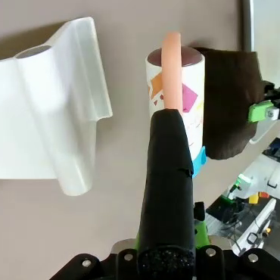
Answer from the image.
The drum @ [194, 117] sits 18 centimetres from the camera.
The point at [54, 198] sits 30 centimetres from the camera.
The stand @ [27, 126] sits 19 centimetres from the camera.
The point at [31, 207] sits 28 centimetres from the camera.
